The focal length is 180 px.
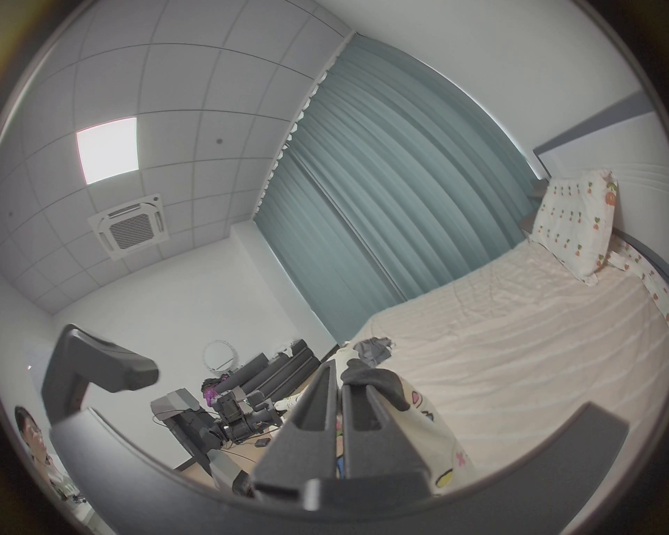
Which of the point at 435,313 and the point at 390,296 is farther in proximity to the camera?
the point at 390,296

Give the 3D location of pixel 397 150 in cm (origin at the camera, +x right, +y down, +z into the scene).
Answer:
(57.7, -107.1, 141.2)

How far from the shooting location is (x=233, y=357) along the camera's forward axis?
2.372m

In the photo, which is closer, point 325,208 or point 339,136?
point 339,136

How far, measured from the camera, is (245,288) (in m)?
2.979

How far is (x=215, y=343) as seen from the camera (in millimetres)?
2322

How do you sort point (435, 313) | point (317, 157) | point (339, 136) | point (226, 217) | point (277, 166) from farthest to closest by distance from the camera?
1. point (226, 217)
2. point (277, 166)
3. point (317, 157)
4. point (339, 136)
5. point (435, 313)

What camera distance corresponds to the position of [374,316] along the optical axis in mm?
1886

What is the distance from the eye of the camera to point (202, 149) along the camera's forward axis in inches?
57.38

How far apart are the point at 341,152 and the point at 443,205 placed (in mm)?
1181

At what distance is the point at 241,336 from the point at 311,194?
7.847 feet

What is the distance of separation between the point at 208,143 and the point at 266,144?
0.778m

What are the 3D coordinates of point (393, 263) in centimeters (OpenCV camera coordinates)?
(63.5, -5.1, 186.9)

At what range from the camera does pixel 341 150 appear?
5.676ft

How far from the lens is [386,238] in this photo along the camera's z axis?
181.3 cm

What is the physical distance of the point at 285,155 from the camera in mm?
2233

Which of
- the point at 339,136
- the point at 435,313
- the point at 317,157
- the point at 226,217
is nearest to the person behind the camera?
the point at 435,313

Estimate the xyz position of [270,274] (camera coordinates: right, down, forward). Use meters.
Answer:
(-1.099, 0.121, 3.004)

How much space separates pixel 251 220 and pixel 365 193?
2475 millimetres

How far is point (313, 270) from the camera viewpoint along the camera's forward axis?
2707 millimetres

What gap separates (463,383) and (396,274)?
1501mm

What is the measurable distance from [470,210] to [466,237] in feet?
0.764

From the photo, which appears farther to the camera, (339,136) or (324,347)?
(324,347)
